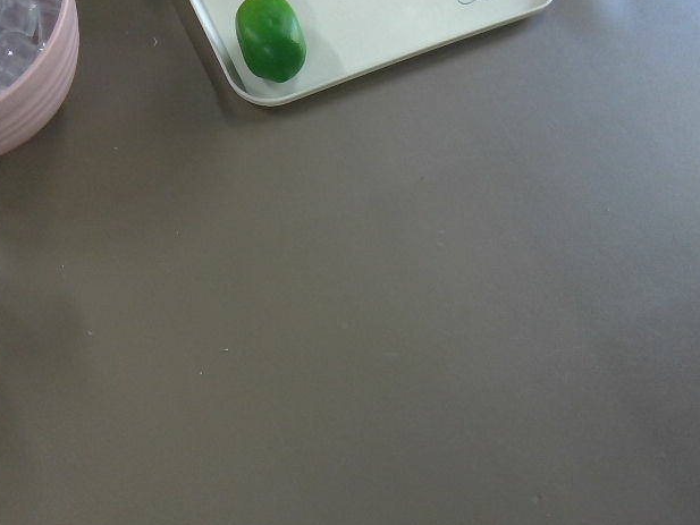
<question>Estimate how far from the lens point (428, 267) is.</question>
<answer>Estimated at 39.0 centimeters.</answer>
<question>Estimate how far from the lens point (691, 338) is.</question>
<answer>Estimated at 39.6 centimeters.</answer>
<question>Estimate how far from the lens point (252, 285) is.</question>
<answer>Estimated at 37.1 centimeters.</answer>
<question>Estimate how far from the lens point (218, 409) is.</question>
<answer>Estimated at 34.4 centimeters.</answer>
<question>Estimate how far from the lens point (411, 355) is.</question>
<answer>Estimated at 36.9 centimeters.</answer>
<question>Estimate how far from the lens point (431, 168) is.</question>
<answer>Estimated at 41.3 centimeters.</answer>
